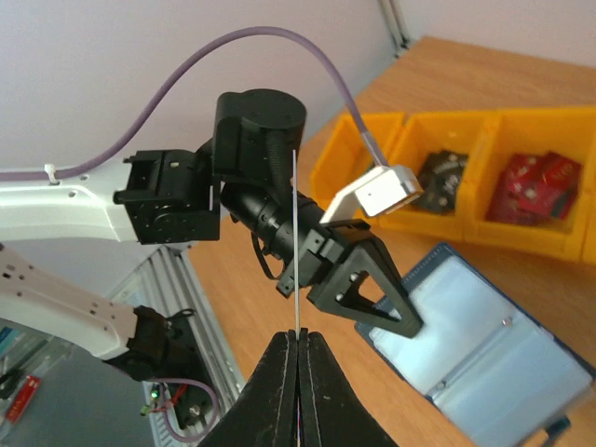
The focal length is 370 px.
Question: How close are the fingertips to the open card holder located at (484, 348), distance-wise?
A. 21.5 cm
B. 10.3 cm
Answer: A.

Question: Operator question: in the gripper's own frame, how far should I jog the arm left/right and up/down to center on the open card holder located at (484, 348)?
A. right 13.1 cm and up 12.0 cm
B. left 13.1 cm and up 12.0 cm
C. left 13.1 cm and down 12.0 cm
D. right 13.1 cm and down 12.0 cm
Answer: D.

